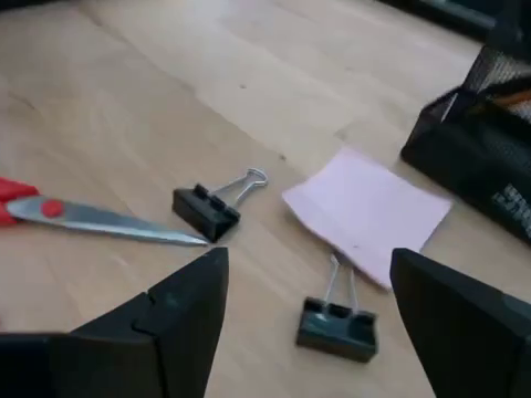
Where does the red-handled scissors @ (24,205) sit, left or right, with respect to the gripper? left
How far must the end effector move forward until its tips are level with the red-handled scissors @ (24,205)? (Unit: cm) 7.4
